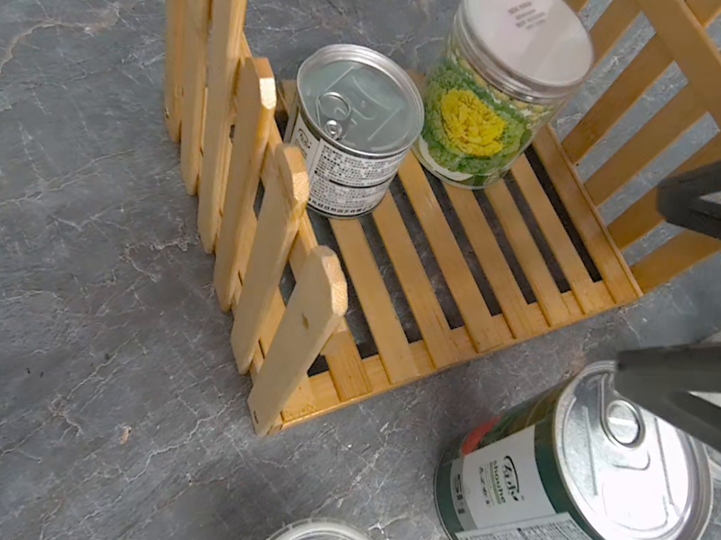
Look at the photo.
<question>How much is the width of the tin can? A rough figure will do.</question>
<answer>About 68 mm</answer>
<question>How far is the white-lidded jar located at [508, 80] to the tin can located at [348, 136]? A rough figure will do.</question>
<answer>About 94 mm</answer>
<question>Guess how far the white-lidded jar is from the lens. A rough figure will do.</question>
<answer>About 309 mm</answer>
